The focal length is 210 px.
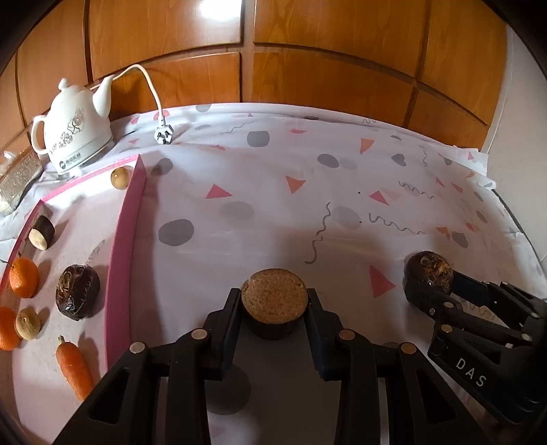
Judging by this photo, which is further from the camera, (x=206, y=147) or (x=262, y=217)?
(x=206, y=147)

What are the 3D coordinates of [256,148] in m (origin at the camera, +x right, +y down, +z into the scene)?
(-0.020, -0.120, 0.263)

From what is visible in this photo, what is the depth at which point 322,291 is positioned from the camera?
13.5 centimetres

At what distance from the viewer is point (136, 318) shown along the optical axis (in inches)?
4.19

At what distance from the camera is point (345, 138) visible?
0.273 m

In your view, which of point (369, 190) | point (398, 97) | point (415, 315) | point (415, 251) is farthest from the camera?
point (398, 97)

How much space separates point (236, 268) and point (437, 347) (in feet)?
0.432

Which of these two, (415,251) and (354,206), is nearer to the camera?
(415,251)

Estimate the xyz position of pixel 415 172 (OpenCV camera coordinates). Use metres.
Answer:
(0.238, -0.109, 0.276)

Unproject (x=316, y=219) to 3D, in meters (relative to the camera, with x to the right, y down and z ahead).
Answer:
(0.040, -0.017, 0.185)

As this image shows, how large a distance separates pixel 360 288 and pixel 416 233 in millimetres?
109

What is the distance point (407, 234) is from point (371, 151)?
163mm

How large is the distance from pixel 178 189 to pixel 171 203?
0.072ft

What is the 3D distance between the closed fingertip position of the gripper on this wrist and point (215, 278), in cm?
3.7

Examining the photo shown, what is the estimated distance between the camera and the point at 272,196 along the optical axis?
0.660 feet

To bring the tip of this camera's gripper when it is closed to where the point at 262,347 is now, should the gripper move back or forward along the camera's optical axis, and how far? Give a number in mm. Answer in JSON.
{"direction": "back", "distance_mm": 24}

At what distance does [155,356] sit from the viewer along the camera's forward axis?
65mm

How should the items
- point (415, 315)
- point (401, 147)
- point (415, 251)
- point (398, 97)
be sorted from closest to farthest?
point (415, 315) < point (415, 251) < point (401, 147) < point (398, 97)

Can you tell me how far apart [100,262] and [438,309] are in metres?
0.246

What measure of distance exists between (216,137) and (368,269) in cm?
26.3

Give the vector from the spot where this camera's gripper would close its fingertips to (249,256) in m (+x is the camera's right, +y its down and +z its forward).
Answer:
(-0.016, -0.022, 0.017)

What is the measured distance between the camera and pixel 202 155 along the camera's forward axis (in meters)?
0.234

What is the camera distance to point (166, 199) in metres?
0.185

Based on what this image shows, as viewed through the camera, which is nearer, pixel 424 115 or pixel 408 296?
pixel 408 296

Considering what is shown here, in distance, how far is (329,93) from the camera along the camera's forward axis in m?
0.349

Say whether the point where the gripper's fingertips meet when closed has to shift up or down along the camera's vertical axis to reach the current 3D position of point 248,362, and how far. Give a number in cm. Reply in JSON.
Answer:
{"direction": "down", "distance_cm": 3.3}

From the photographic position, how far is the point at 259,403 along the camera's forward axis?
0.085 metres
